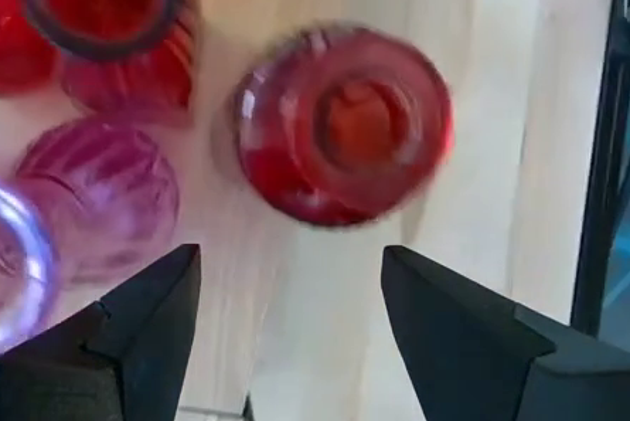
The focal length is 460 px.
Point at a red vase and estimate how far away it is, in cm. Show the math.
Pixel: (343, 97)
Opposite edges: (258, 189), (424, 56)
Span in the image = √((424 − 258)² + (189 − 56)²) = 213 px
Real span ≈ 4.6 cm
Distance from the camera = focal length × real span / span in the image = 460 × 4.6 / 213 = 9.9 cm
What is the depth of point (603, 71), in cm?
29.6
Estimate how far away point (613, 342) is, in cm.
30.9
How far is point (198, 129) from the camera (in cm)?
22.6
